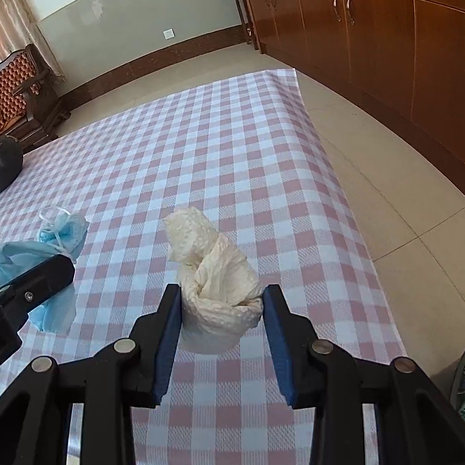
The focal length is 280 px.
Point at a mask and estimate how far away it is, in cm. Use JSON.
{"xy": [52, 251], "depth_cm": 14.3}
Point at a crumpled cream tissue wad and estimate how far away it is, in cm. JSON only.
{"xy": [218, 284], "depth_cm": 11.3}
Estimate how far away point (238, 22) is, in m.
2.133
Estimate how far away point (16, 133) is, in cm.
165.8
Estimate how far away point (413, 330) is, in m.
0.487
